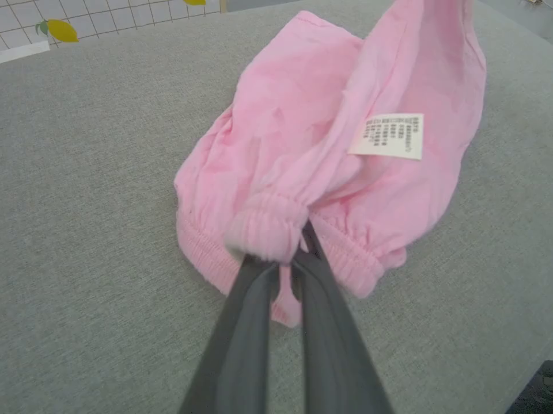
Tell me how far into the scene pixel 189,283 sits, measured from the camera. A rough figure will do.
17 cm
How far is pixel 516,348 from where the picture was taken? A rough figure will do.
19 cm
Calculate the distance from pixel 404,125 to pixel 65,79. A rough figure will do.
30 cm
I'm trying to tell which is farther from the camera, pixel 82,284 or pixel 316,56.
pixel 316,56
